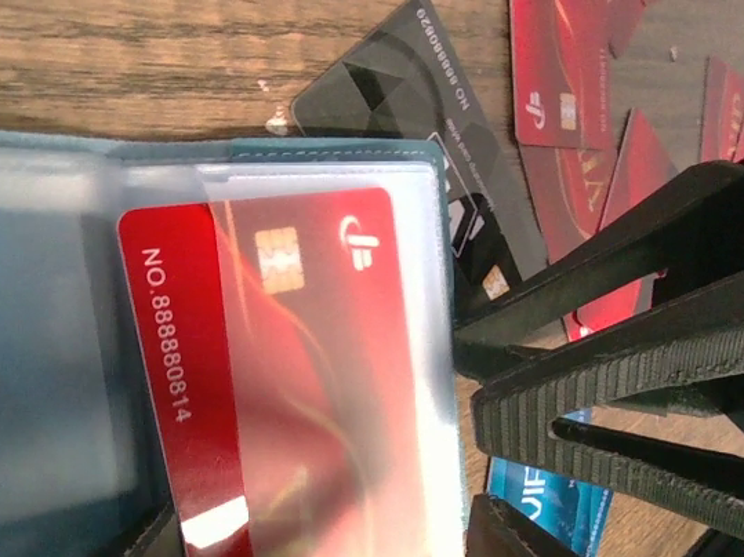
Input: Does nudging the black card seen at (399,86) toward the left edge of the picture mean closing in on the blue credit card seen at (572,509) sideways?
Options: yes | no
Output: no
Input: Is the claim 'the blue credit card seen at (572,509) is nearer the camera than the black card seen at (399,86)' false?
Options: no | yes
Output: yes
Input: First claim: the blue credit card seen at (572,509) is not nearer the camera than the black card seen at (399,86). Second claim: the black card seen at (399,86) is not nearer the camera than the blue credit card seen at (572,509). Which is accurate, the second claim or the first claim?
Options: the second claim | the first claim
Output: the first claim
